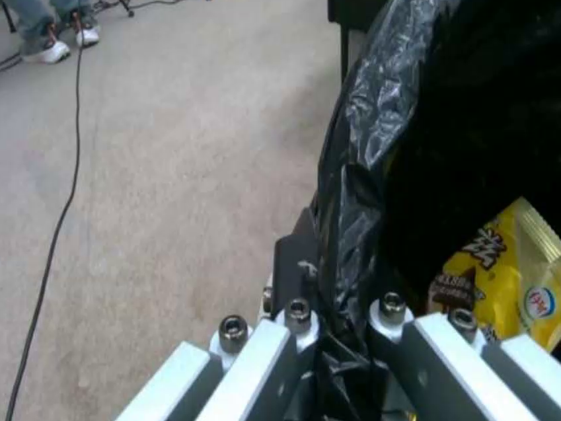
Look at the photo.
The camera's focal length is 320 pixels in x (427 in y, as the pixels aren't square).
- I want the one farther from the camera, pixel (19, 318) or pixel (90, 57).
= pixel (90, 57)
- In terms of distance from the camera, does pixel (285, 131) exceed pixel (187, 318)? (Y/N)
= Y
- Estimate the camera's range to pixel (8, 195). Report lengths in meters. Digits only.
= 0.746
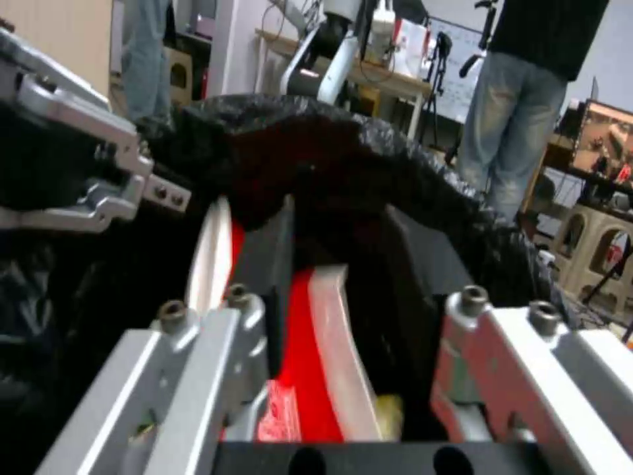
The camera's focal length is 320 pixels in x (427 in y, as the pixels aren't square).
- I want the one farther from the camera, pixel (508, 79) or pixel (403, 63).
= pixel (403, 63)
- In terms of distance from the camera, does pixel (407, 45) exceed pixel (353, 53)? (Y/N)
= Y
- Estimate the camera's range to pixel (551, 213). Report lengths in meters. Digits only.
= 2.571
